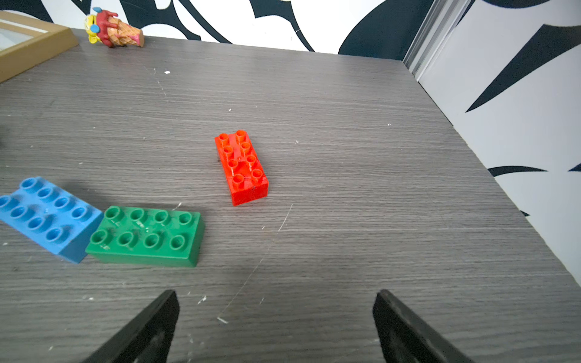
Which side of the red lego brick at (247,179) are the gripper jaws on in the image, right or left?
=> right
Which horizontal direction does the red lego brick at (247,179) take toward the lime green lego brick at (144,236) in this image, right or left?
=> left
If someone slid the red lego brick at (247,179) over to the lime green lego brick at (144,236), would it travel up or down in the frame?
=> down
